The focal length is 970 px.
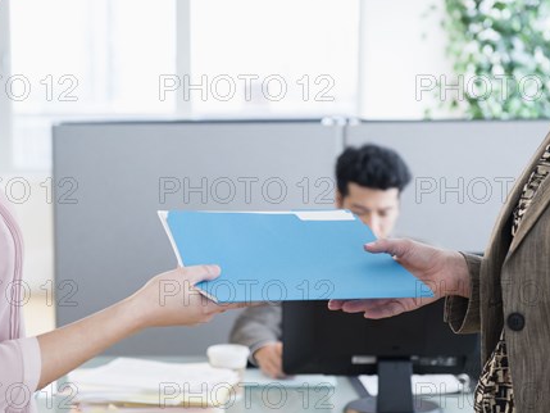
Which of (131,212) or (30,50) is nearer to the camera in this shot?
(131,212)

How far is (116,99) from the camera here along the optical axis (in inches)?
272

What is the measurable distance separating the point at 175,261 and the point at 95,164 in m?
0.37

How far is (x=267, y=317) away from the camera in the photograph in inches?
107

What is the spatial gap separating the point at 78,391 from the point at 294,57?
15.1 ft

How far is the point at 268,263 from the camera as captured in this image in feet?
4.61

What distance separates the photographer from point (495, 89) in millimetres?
5763

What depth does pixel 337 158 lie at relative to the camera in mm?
2867

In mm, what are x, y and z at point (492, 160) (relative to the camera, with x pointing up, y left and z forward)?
(137, -655, 2913)

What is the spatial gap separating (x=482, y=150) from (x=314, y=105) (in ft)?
13.7

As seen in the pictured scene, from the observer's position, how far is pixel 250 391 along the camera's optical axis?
94.9 inches

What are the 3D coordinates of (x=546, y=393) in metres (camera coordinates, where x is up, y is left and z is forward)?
(-0.24, -0.35, 1.25)

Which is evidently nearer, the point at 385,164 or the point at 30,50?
the point at 385,164

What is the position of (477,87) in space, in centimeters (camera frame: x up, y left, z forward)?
(71, -122, 583)

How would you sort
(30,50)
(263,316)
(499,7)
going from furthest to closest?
(30,50), (499,7), (263,316)

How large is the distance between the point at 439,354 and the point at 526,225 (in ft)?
3.66

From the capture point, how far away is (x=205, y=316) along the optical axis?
1.39 metres

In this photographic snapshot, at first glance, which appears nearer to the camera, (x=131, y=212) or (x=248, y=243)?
(x=248, y=243)

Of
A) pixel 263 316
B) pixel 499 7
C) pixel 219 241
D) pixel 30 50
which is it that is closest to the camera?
pixel 219 241

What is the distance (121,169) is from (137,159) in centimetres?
6

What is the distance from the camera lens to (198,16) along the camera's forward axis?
6.57 meters

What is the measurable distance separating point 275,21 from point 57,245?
395 centimetres

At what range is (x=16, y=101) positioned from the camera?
22.6 ft
